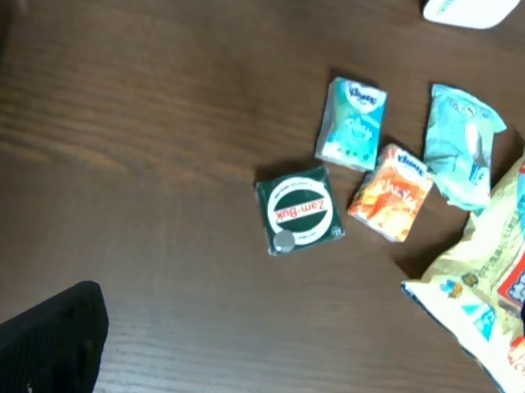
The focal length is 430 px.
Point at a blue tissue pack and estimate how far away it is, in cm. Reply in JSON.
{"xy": [353, 113], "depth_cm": 38.0}
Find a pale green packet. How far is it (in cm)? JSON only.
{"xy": [465, 121], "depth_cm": 40.6}
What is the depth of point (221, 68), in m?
0.396
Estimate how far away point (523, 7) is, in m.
0.493
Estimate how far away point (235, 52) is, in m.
0.401
